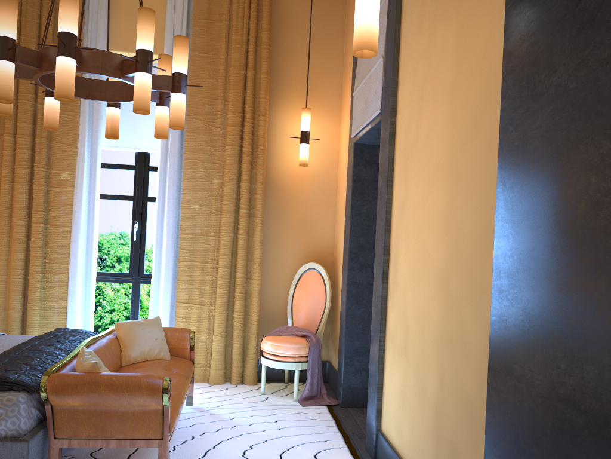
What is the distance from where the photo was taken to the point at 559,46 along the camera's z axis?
120 centimetres

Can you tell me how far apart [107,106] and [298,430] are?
2.55 metres

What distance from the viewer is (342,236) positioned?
4.79 meters

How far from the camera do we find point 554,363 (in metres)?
1.16

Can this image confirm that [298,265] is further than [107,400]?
Yes

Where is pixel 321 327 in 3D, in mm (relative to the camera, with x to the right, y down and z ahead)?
(142, 781, 4750)

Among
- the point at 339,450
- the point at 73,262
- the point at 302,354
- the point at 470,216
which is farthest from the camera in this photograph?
the point at 73,262

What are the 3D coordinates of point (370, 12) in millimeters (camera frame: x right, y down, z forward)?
(220, -774, 1800)

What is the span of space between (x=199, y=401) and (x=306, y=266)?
59.9 inches

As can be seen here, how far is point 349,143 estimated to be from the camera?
14.8ft

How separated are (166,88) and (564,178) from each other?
2476 millimetres

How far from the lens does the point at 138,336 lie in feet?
12.6

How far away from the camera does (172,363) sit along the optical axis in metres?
3.83

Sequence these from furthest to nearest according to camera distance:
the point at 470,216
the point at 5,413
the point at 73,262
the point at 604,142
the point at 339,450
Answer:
the point at 73,262, the point at 339,450, the point at 5,413, the point at 470,216, the point at 604,142

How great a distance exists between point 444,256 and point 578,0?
1379 millimetres

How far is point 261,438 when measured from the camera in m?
3.52

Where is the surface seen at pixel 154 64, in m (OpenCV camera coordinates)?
(-1.47, -1.71, 5.14)

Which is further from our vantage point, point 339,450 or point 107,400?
point 339,450

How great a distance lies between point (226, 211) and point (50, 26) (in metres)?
2.22

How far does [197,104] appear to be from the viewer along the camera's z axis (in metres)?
4.82

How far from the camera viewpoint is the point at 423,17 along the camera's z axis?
2.85 meters

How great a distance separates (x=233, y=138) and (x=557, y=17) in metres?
3.80

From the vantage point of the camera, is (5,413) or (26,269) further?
(26,269)
